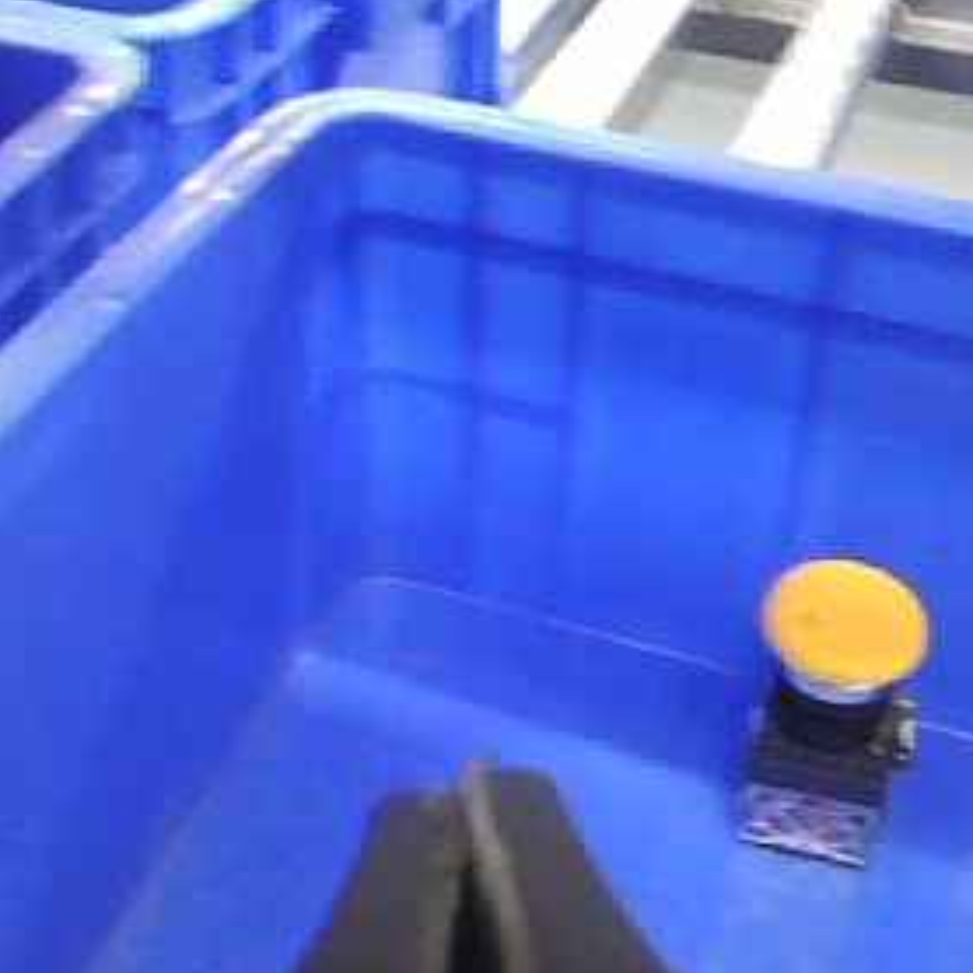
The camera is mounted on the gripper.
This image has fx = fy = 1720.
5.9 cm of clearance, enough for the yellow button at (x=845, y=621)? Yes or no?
Yes.

